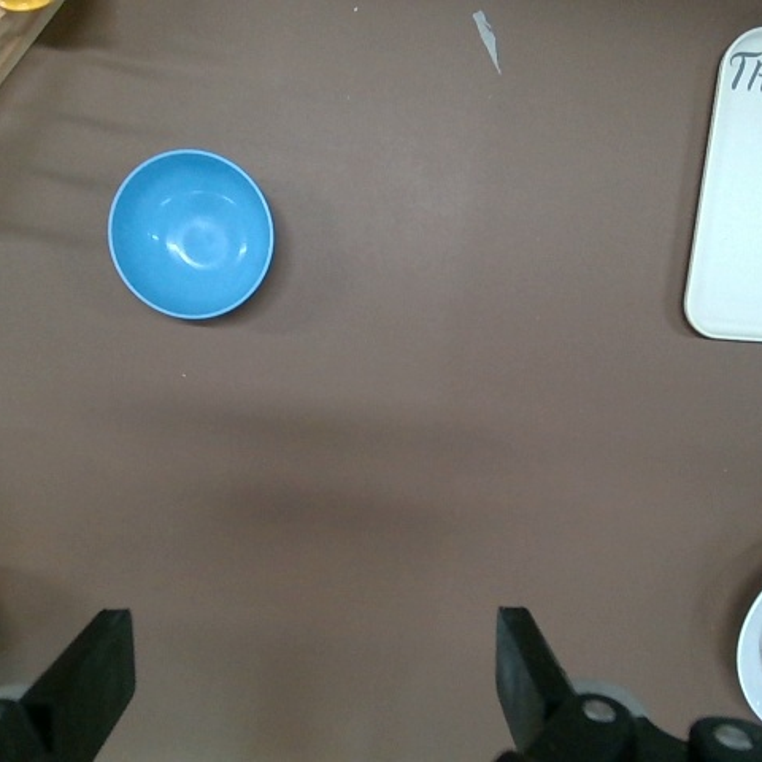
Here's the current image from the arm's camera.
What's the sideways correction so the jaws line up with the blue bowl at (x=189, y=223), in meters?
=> That's 0.134 m left.
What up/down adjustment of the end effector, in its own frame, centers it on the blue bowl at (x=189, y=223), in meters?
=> Shift 0.172 m up.
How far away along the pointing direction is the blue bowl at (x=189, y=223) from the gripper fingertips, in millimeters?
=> 384 mm in the pointing direction.
